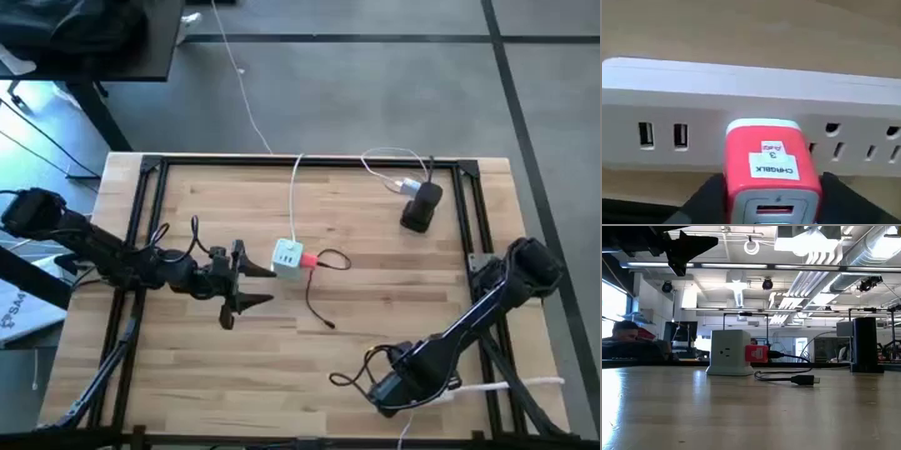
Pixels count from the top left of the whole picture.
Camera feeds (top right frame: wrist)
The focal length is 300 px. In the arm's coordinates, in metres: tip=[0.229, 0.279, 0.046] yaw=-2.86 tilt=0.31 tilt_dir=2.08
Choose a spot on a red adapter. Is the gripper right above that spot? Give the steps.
Red adapter: at (769, 182)
Spot straight below the gripper: (779, 188)
Error right in the picture ≈ -0.005 m
Error up in the picture ≈ 0.017 m
Picture right, in the arm's axes = (cos(yaw), sin(yaw)) = (cos(-2.86), sin(-2.86)) = (-0.961, -0.278)
Picture up, in the arm's axes = (-sin(yaw), cos(yaw)) = (0.278, -0.961)
Move = error right · picture right + error up · picture up = -0.005 · (-0.961, -0.278) + 0.017 · (0.278, -0.961) = (0.010, -0.015) m
Goal = tip + move = (0.229, 0.279) + (0.010, -0.015) = (0.239, 0.264) m
Length of the move = √(0.010² + (-0.015)²) = 0.018 m
Lined up (within 0.02 m)? 0.018 < 0.02, so yes
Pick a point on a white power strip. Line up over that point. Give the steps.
White power strip: at (641, 110)
Spot straight below the gripper: (779, 188)
Error right in the picture ≈ -0.048 m
Error up in the picture ≈ 0.025 m
Picture right, in the arm's axes = (cos(yaw), sin(yaw)) = (cos(-2.86), sin(-2.86)) = (-0.961, -0.278)
Picture up, in the arm's axes = (-sin(yaw), cos(yaw)) = (0.278, -0.961)
Move = error right · picture right + error up · picture up = -0.048 · (-0.961, -0.278) + 0.025 · (0.278, -0.961) = (0.053, -0.011) m
Goal = tip + move = (0.229, 0.279) + (0.053, -0.011) = (0.282, 0.268) m
Length of the move = √(0.053² + (-0.011)²) = 0.054 m
Lined up to begin with (within 0.02 m)? 0.054 ≥ 0.02, so no
